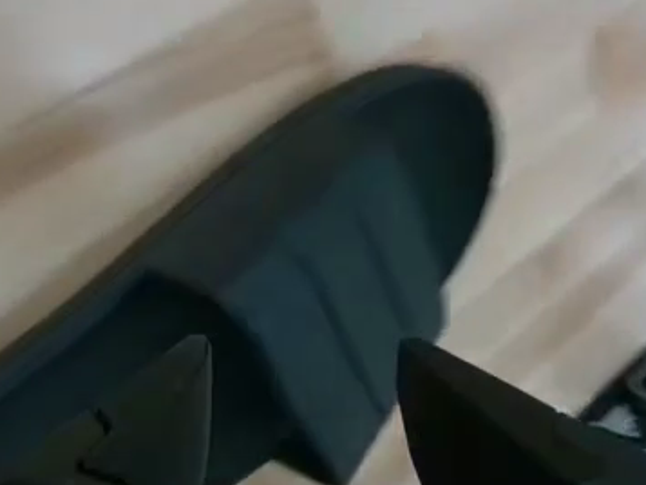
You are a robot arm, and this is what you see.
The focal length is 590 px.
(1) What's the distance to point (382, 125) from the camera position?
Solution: Approximately 8.7 inches.
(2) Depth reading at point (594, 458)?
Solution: Approximately 2.6 inches.
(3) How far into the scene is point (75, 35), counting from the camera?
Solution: Approximately 7.0 inches.
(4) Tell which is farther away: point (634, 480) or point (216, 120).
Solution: Point (216, 120).
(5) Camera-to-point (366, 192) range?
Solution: Approximately 7.8 inches.
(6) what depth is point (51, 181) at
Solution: Approximately 7.3 inches.
